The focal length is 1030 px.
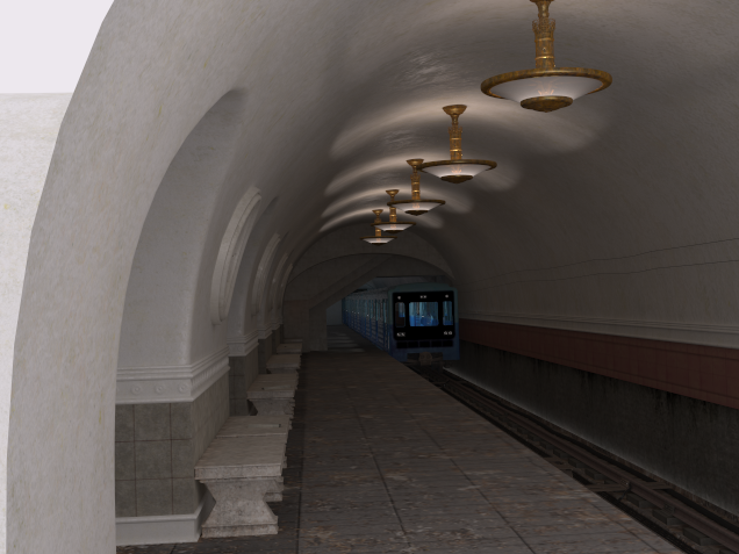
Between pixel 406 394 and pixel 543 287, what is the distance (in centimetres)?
442

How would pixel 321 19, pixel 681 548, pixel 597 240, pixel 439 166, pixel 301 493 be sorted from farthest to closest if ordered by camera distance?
pixel 597 240
pixel 439 166
pixel 681 548
pixel 301 493
pixel 321 19

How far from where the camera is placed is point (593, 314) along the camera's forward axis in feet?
56.3

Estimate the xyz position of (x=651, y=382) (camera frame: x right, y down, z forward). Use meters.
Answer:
(3.95, 1.48, 14.34)

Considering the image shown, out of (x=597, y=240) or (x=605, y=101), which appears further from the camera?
(x=597, y=240)

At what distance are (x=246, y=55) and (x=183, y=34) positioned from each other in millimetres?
1381

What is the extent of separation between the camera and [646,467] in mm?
14954

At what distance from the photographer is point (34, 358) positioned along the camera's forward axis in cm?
312

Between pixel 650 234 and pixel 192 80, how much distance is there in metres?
9.99

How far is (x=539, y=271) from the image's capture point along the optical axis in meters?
20.4

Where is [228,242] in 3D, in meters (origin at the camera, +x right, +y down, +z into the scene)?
(-1.13, -0.28, 8.32)

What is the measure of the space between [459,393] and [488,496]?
19.5m

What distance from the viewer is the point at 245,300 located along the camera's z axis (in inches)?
521

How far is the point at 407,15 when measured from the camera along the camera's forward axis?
25.3 feet

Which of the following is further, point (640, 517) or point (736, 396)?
point (640, 517)

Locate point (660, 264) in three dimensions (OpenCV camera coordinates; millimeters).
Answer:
(3827, -168, 13449)

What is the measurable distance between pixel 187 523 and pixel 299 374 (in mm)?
16103

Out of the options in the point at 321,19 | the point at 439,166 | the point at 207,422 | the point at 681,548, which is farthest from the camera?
the point at 439,166

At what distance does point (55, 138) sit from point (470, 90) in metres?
7.47

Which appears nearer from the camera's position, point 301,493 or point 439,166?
point 301,493

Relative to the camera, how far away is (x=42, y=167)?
4.83 metres

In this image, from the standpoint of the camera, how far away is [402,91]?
11.0 metres

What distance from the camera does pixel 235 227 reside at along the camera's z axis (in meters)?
8.36
